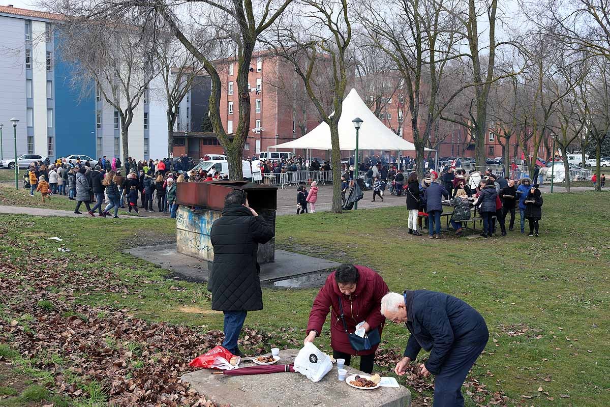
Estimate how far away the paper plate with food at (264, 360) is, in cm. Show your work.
Edge pixels: (252, 361), (280, 358)
Physical span ≈ 26.2 cm
Span in pixels = √((280 − 252)² + (361 − 358)²) = 28 px
Focal length ≈ 570 px
Distance = focal length × physical span ÷ span in pixels = 570 × 26.2 ÷ 28 = 533.4 cm
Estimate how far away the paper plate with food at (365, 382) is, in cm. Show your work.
Edge pixels: (345, 381), (380, 381)
Physical span ≈ 29.9 cm
Span in pixels = 380 − 345 = 35 px
Distance = focal length × physical span ÷ span in pixels = 570 × 29.9 ÷ 35 = 486.9 cm
